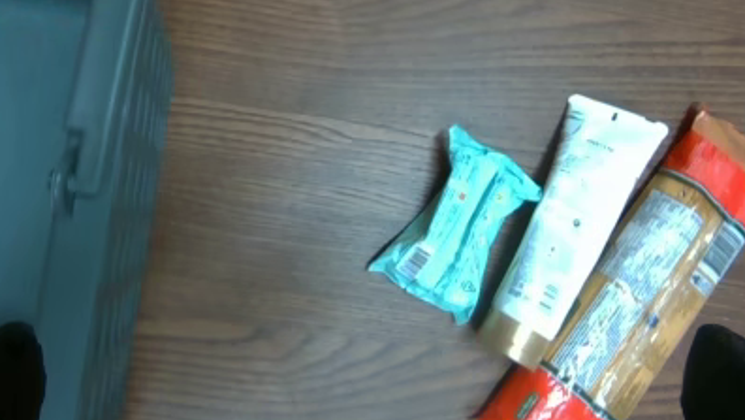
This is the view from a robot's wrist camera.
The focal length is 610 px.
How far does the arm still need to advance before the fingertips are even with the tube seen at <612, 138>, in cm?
approximately 35.0 cm
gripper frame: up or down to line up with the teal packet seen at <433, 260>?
down
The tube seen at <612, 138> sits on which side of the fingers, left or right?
right
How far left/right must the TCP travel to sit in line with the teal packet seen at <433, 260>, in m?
0.056 m to the right
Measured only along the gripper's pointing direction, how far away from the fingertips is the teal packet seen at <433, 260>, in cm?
approximately 28.5 cm
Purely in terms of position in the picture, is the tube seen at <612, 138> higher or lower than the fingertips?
higher
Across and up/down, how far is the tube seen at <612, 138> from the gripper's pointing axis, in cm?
19.7 cm to the right and 13.1 cm down
